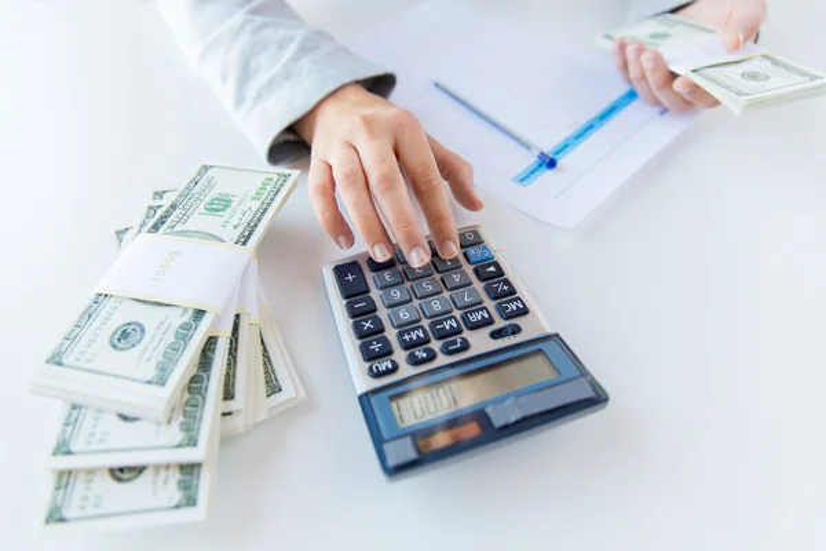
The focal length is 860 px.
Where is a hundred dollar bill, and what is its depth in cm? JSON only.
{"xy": [153, 331], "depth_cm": 43.0}
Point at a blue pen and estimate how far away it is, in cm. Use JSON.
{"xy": [499, 127], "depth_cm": 60.7}
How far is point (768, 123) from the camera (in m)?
0.603
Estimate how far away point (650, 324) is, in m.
0.472
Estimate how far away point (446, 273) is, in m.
0.484
